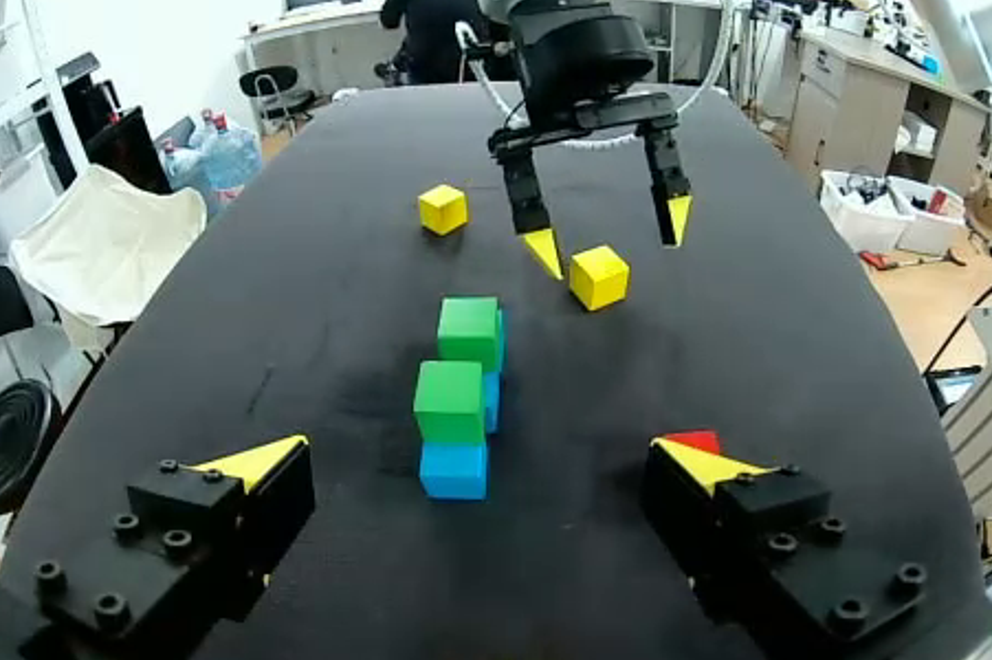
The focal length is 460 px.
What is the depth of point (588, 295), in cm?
31.9
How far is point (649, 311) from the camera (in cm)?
32.1
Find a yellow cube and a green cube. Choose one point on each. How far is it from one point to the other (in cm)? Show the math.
Yellow cube: pixel (599, 278), depth ≈ 30.7 cm
Green cube: pixel (447, 408), depth ≈ 20.6 cm
Offset in the image plane ≈ 11.3 cm
Depth offset = 30.7 - 20.6 = 10.1 cm
Total distance = √(offset in the image plane² + depth offset²) = √(11.3² + 10.1²) = 15.2 cm
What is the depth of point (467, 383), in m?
0.216
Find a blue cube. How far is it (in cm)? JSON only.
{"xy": [452, 469], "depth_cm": 21.0}
